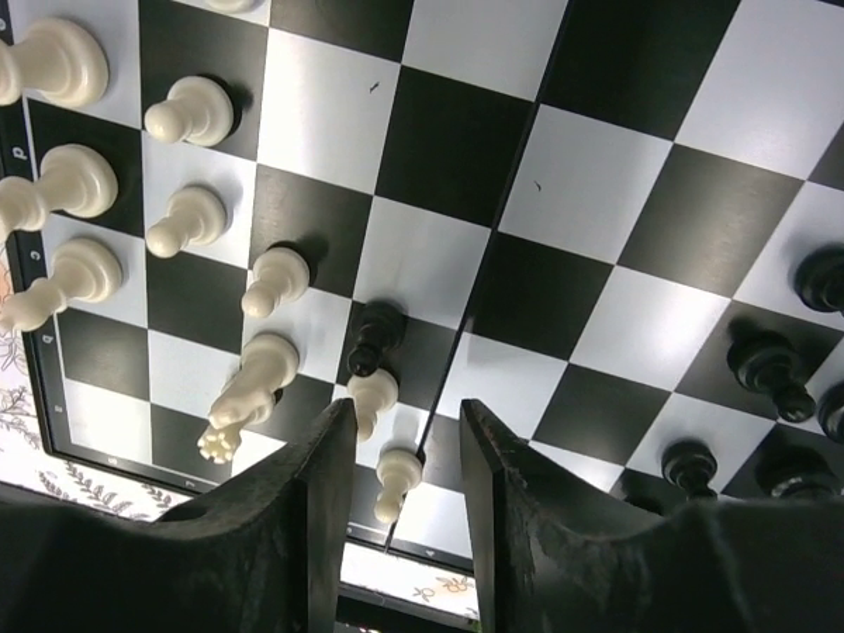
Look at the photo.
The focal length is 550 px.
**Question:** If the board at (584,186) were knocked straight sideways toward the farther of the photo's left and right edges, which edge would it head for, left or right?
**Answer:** Left.

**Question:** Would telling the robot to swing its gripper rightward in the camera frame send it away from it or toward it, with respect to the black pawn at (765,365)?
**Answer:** Toward it.

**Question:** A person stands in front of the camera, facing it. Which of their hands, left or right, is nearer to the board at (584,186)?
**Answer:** Left.

